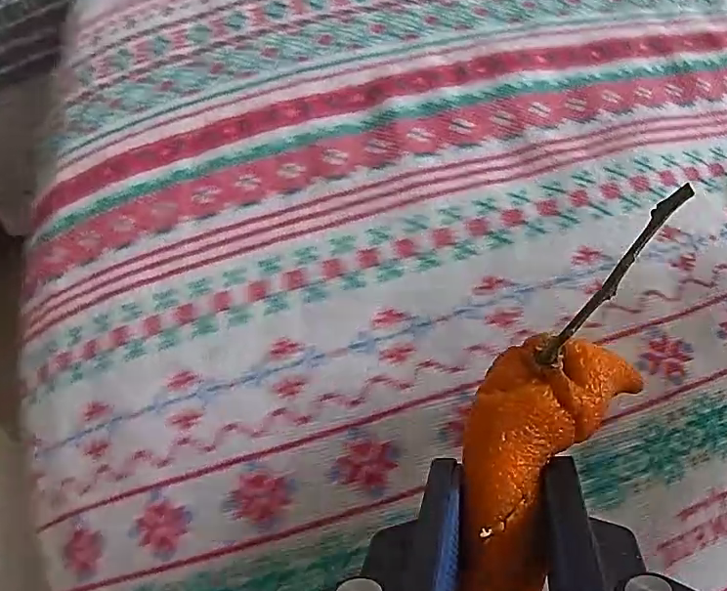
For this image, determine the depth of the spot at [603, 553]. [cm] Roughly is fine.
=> The spot at [603, 553] sits about 8 cm away.
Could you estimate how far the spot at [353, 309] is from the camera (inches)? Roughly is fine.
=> 7 in, roughly.
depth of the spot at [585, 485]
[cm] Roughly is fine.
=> About 14 cm.
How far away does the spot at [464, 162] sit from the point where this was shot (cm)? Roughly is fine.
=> Roughly 19 cm.
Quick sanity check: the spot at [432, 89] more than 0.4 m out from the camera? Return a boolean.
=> False
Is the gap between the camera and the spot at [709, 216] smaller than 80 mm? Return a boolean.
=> False
